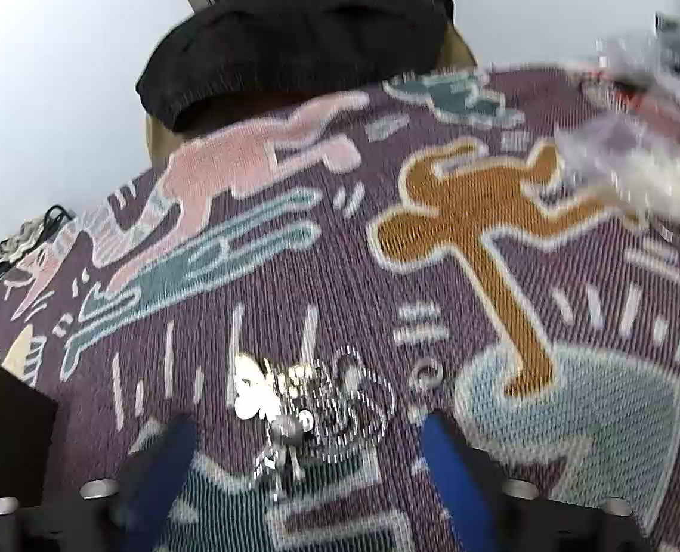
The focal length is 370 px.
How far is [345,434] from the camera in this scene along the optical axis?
0.461ft

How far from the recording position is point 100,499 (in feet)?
0.188

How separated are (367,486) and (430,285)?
99mm

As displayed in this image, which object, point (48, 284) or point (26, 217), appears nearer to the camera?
point (48, 284)

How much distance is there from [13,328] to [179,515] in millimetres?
342

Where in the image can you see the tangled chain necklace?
(331, 405)

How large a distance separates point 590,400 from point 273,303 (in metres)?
0.166

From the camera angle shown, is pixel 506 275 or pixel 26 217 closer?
pixel 506 275

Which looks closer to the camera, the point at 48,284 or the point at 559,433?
the point at 559,433

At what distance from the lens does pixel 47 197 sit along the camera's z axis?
136.0 cm

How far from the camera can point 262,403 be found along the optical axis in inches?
6.24

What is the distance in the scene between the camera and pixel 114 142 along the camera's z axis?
4.384 ft

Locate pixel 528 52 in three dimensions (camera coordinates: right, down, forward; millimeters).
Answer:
(558, -666, 826)

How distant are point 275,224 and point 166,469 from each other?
18.9cm

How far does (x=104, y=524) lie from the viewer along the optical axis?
51 millimetres

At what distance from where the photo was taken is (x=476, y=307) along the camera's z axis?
0.164 m

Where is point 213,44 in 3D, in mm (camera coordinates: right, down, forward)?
(-168, -336, 425)

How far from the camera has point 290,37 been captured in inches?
17.42
